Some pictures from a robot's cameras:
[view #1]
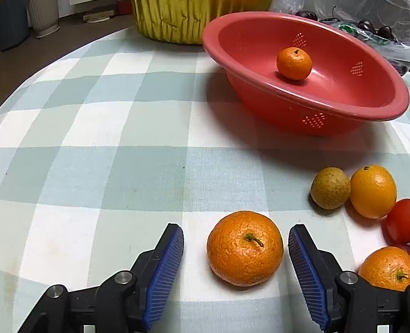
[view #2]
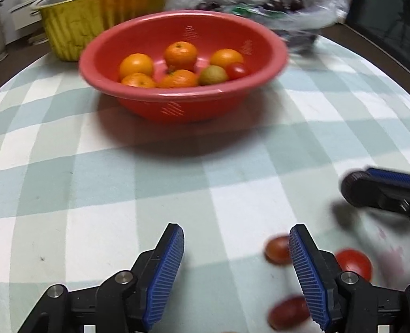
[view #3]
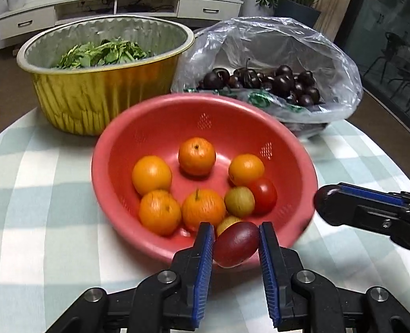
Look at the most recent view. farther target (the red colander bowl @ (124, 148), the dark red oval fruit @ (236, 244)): The red colander bowl.
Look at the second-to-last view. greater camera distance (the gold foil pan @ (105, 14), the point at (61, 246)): The gold foil pan @ (105, 14).
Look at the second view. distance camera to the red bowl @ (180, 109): 17.9 cm.
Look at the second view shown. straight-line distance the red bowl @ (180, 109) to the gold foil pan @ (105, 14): 19.2 cm.
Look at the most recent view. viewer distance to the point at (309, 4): 174.4 cm.
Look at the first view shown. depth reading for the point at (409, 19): 21.6 cm.
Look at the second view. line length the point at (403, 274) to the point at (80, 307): 20.3 cm.
